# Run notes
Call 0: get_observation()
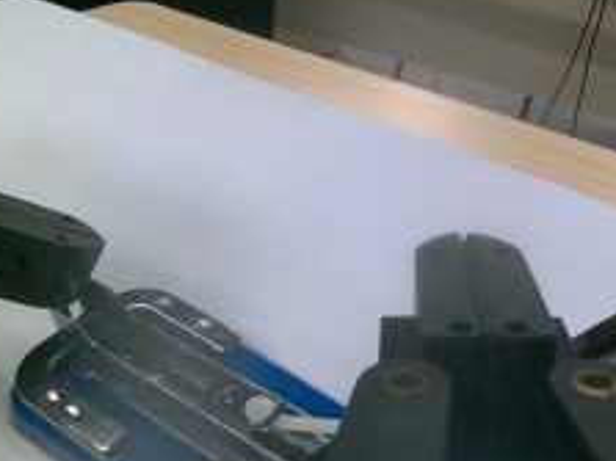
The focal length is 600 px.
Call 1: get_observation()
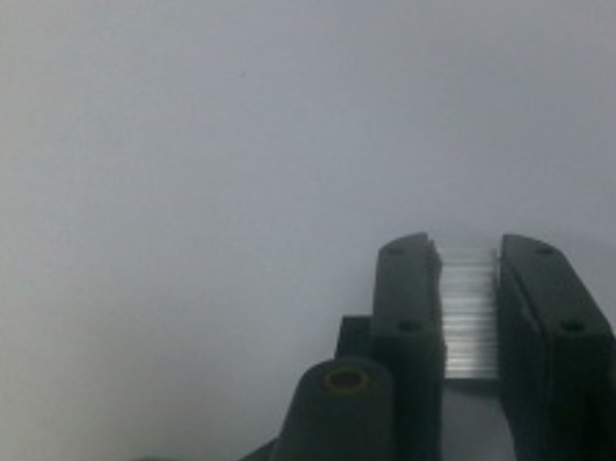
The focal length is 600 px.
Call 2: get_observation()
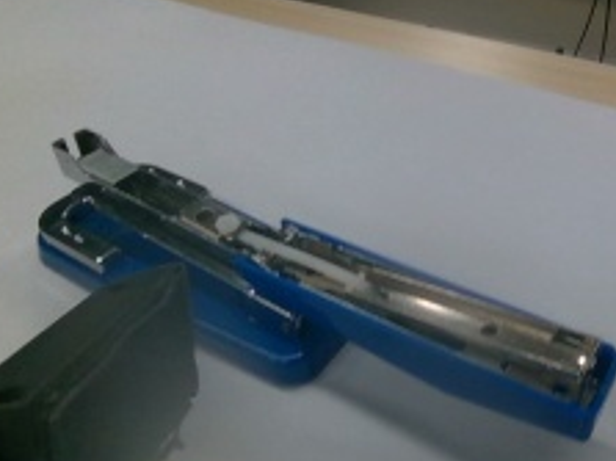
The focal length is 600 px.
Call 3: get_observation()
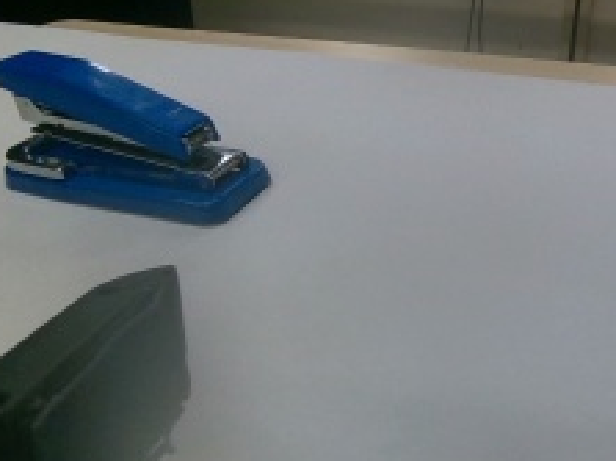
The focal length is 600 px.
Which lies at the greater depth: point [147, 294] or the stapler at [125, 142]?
the stapler at [125, 142]
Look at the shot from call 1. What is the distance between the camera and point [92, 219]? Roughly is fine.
5 inches
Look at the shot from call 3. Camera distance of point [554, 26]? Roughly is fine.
54 inches
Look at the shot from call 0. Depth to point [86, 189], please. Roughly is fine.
12 inches
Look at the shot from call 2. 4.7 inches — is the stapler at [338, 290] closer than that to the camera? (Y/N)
N
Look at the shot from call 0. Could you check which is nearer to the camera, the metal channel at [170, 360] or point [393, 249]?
the metal channel at [170, 360]
